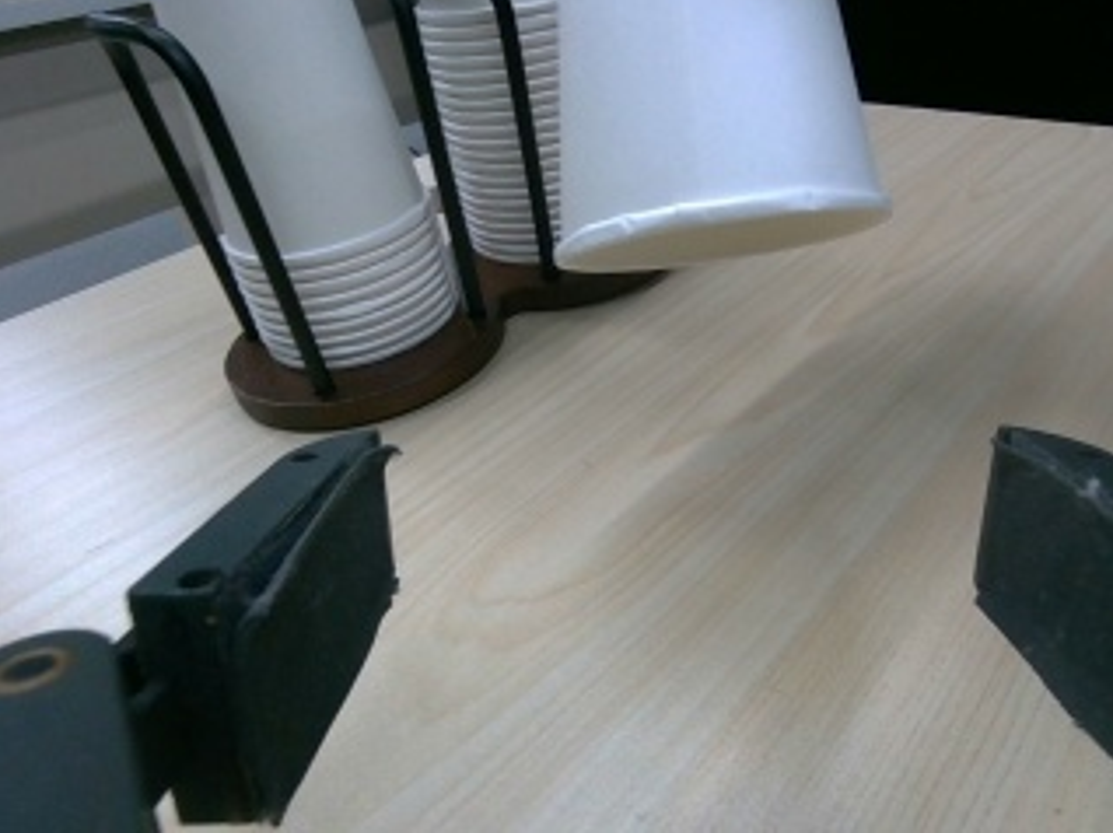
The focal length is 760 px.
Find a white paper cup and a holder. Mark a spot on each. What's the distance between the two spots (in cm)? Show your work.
White paper cup: at (712, 113), depth ≈ 15.2 cm
Holder: at (313, 397), depth ≈ 25.7 cm
Offset across the image ≈ 13.5 cm
Depth offset = 25.7 - 15.2 = 10.5 cm
Distance = √(offset across the image² + depth offset²) = √(13.5² + 10.5²) = 17.1 cm
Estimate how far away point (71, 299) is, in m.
0.382
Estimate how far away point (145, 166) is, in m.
1.390
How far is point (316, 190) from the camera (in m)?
0.237
